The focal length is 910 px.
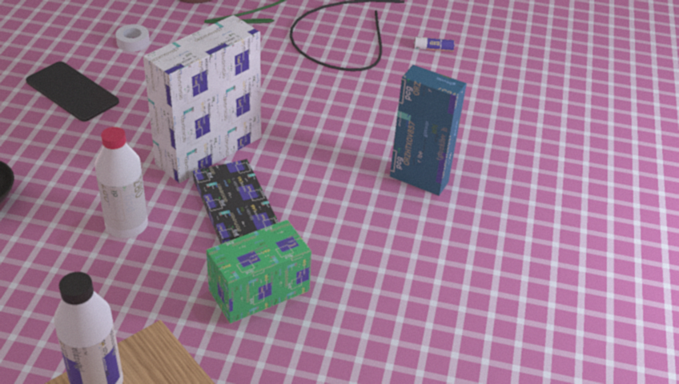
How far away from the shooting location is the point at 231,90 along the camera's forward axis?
4.269 ft

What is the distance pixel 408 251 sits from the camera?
1.251 m

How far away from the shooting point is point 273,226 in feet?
3.813

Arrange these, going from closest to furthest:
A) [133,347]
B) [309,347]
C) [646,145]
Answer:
[133,347] < [309,347] < [646,145]

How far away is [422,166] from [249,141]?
10.78 inches

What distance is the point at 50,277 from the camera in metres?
1.183

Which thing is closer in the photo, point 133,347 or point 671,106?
point 133,347

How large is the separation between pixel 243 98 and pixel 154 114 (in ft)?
0.441

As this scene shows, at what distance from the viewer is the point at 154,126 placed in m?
1.296

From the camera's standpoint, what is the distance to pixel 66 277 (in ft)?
2.767

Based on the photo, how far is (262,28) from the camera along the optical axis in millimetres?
1636

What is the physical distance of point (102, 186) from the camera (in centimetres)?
118.4

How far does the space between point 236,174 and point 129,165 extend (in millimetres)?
192

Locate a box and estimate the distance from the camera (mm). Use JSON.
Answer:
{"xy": [427, 129], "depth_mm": 1268}

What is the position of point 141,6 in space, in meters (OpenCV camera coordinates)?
(-0.365, -0.343, 1.669)

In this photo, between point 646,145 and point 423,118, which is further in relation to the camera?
point 646,145

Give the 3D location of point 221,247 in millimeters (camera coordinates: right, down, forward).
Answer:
(-147, 69, 1131)

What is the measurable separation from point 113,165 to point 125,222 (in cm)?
9.8
